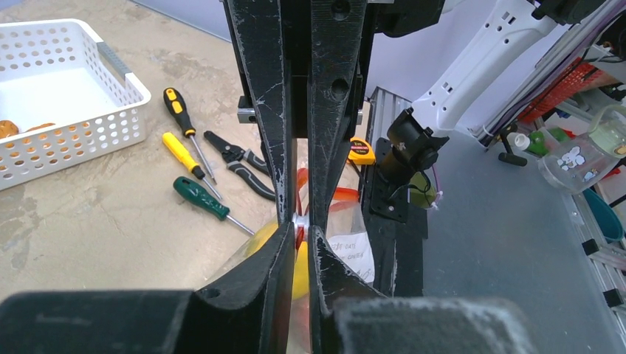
larger camera distance the spot at pixel [140, 145] or the spot at pixel [525, 151]: The spot at pixel [525, 151]
the spot at pixel [359, 147] to the spot at pixel [212, 16] straight line: 481 mm
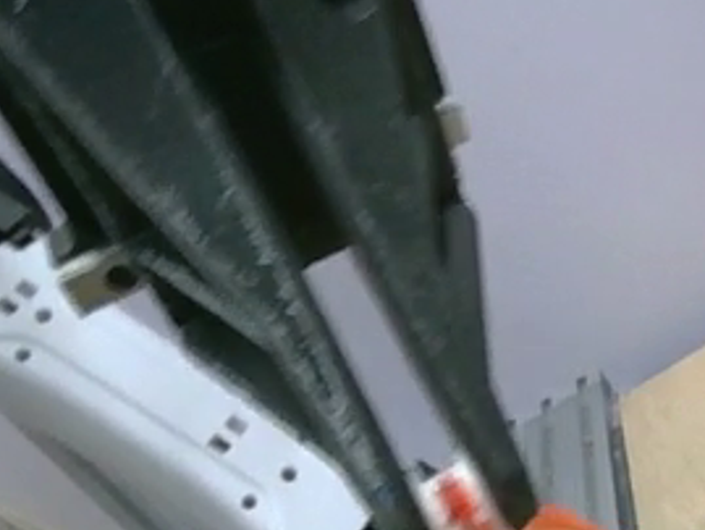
larger camera distance the spot at pixel [604, 156] or the spot at pixel [331, 179]: The spot at pixel [604, 156]
the spot at pixel [588, 324] to the spot at pixel [601, 53] straight line: 183 mm
